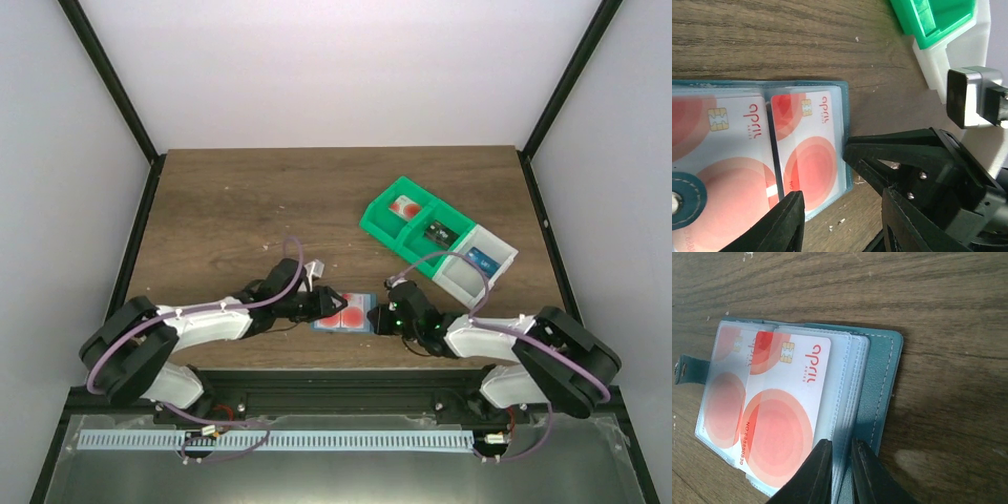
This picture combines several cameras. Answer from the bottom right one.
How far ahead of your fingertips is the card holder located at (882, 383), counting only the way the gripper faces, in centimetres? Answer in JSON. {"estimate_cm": 1.2}
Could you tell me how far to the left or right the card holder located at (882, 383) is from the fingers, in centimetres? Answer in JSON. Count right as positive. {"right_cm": 1.8}
